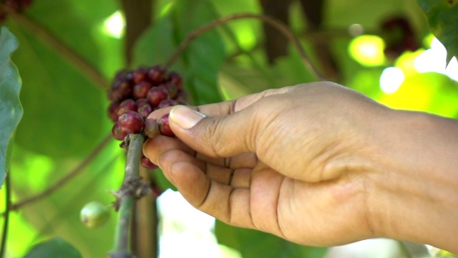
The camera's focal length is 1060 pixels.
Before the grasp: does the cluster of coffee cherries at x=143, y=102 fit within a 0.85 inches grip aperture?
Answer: no
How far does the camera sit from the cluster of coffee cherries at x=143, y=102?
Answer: approx. 21.1 inches
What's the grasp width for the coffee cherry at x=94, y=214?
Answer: approx. 0.5 inches
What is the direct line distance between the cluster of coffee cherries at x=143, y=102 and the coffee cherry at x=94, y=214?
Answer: approx. 3.1 inches
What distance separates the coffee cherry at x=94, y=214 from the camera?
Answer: approx. 18.9 inches
